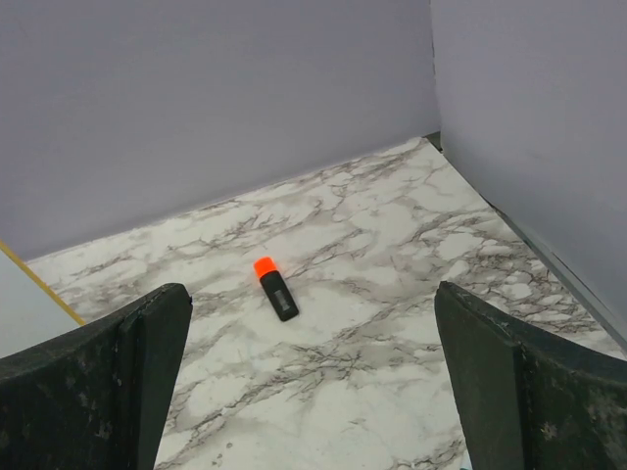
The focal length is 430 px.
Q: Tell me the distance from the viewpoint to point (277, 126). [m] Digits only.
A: 0.700
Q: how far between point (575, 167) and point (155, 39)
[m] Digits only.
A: 0.556
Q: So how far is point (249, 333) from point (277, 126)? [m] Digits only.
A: 0.357
